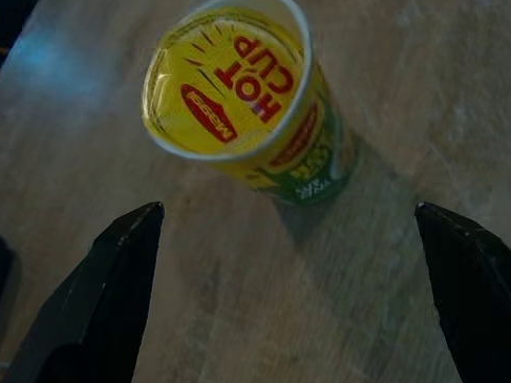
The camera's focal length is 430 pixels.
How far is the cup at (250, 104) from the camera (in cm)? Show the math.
Physical span ≈ 7.4 cm
Endpoints: (155, 141), (325, 76)
Span in pixels = √((325 − 155)² + (141 − 76)²) = 182 px
Depth = focal length × physical span / span in pixels = 430 × 7.4 / 182 = 17.5 cm
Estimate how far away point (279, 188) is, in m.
0.21
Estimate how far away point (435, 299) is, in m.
0.10
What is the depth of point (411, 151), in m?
0.23
